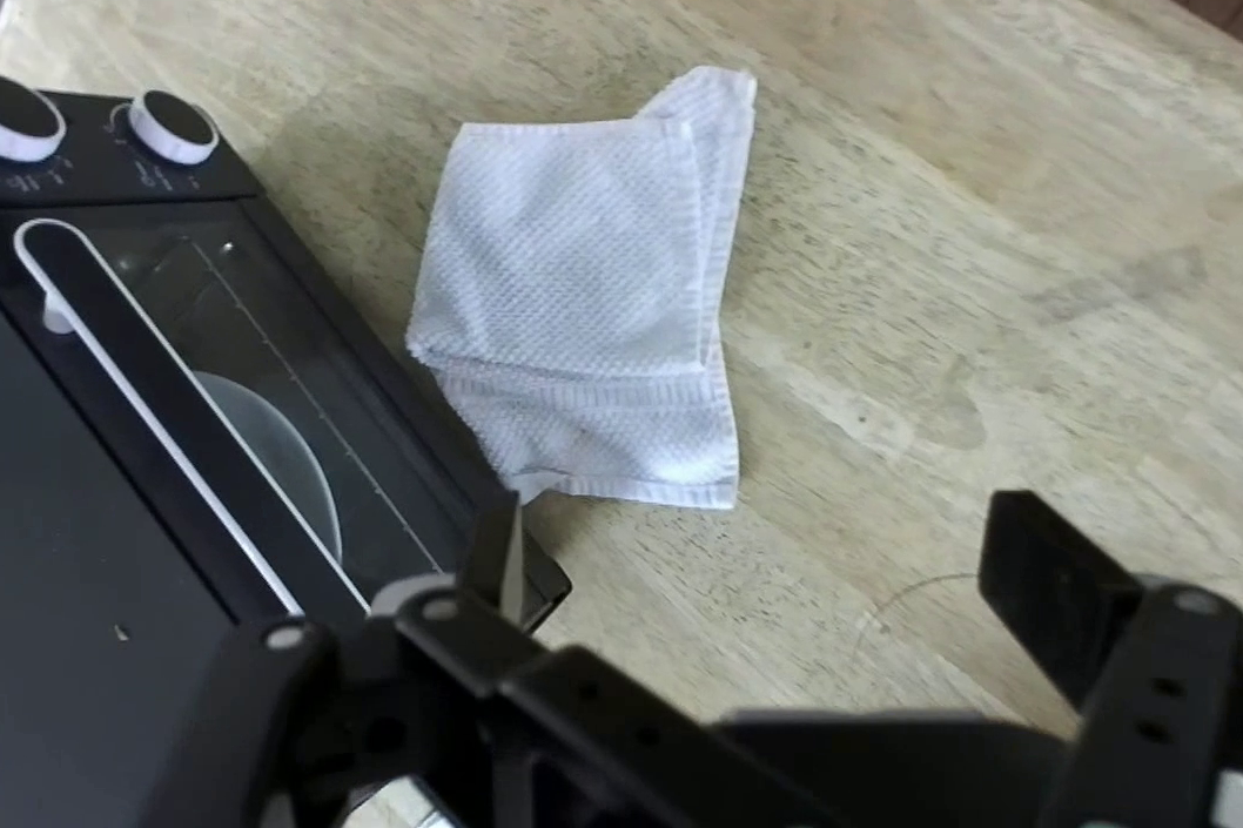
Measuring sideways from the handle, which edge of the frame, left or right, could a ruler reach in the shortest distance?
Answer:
Left.
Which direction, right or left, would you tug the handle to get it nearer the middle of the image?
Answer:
Right.
